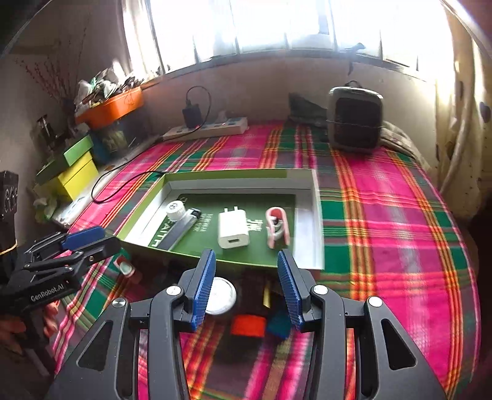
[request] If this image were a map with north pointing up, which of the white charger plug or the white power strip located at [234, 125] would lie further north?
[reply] the white power strip
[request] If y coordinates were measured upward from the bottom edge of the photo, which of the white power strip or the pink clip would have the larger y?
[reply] the white power strip
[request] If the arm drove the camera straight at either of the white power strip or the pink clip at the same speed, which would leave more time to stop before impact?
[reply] the white power strip
